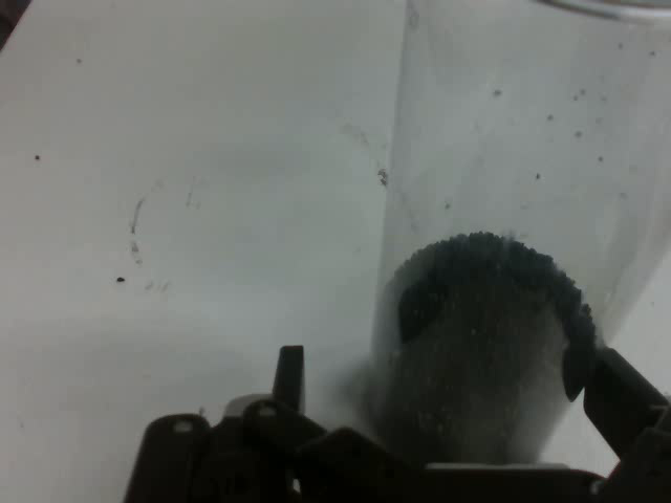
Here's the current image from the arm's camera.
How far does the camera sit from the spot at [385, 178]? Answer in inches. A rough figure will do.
The camera is 12 in from the spot at [385, 178].
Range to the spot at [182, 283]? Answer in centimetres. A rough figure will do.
Around 26 cm.
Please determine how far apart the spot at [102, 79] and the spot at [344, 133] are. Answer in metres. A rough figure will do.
Around 0.14 m, point to point.
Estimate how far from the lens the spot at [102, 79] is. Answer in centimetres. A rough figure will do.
Close to 36 cm.
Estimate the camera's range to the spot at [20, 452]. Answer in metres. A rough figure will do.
Estimated at 0.21 m.
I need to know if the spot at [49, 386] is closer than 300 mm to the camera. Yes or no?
Yes.
